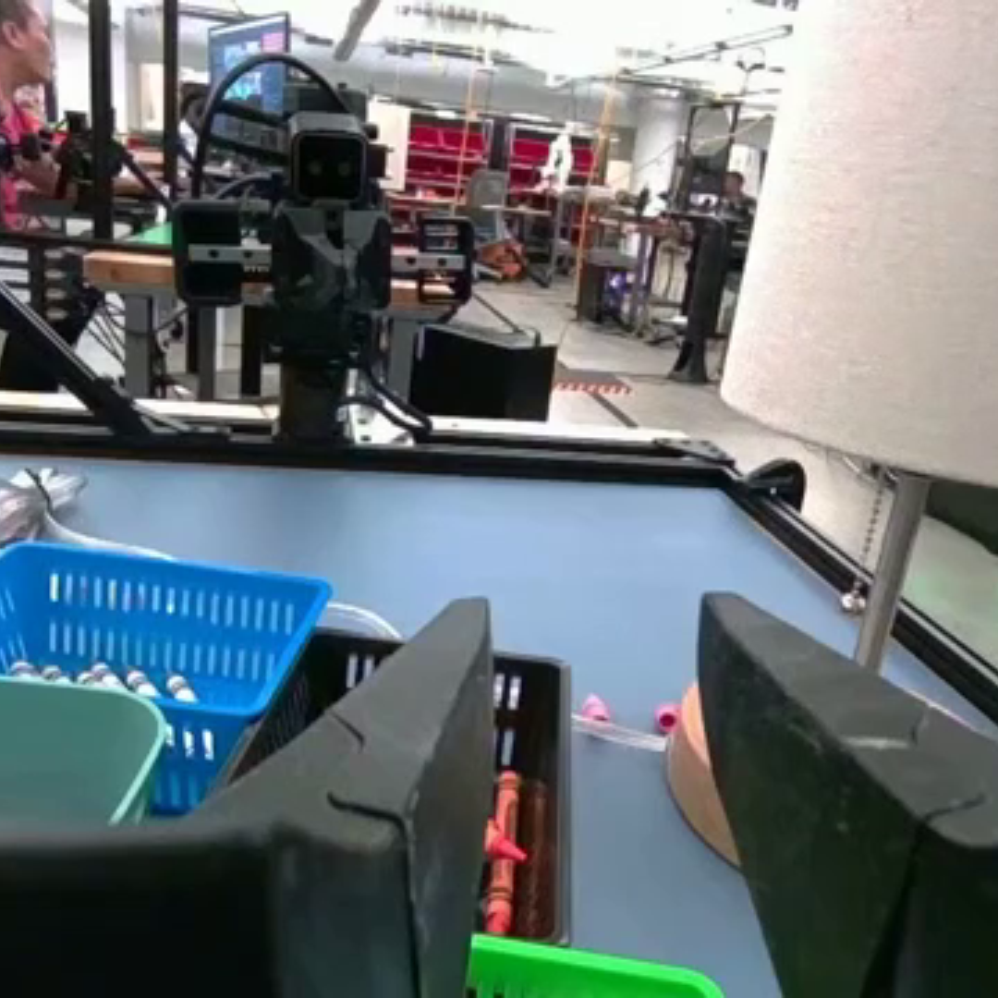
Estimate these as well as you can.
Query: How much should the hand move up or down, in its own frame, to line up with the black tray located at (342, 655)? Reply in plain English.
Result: The gripper's vertical error to the black tray located at (342, 655), expressed in its own frame, is 14.2cm down.
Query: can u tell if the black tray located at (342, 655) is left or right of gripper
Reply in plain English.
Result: Measured against the claw, the black tray located at (342, 655) lies left.
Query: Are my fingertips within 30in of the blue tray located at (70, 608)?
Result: yep
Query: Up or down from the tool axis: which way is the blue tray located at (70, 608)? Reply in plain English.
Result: For pointing at the blue tray located at (70, 608), the required vertical shift in the end effector's frame is down.
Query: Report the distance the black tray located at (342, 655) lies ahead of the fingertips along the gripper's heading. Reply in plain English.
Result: In the pointing direction, the distance still to close between the jaws and the black tray located at (342, 655) is 24.1cm.
